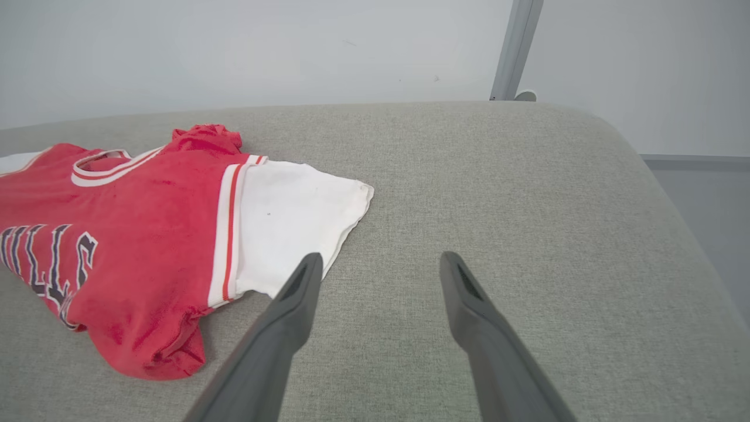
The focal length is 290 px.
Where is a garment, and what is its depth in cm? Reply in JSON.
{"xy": [123, 238], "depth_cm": 20.6}
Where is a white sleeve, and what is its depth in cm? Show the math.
Position in the image: (303, 206)
Edges: (239, 227), (347, 234)
Span in pixels = √((347 − 239)² + (234 − 227)²) = 108 px
True span ≈ 8.9 cm
Depth = focal length × true span ÷ span in pixels = 290 × 8.9 ÷ 108 = 23.9 cm
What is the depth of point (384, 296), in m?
0.221
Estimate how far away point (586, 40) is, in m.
0.505
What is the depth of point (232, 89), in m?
0.547
